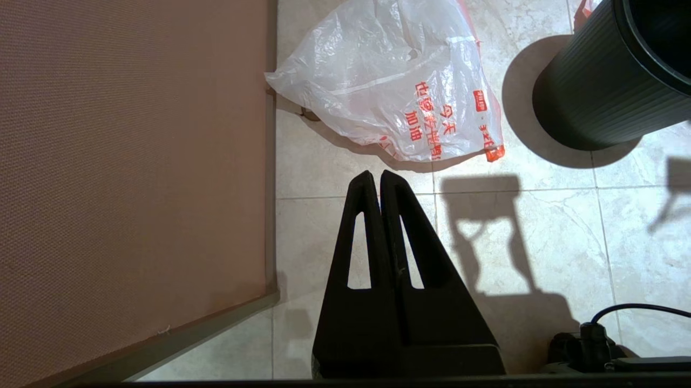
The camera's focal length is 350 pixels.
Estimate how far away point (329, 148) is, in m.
0.694
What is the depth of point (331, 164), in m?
0.687
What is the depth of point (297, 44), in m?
0.750
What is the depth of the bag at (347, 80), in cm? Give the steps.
True size: about 37.8 cm
Edges: (267, 80), (486, 80)
Size in the image = 486 - 267 = 219 px
Depth = focal length * true size / size in the image = 350 * 37.8 / 219 = 60.4 cm
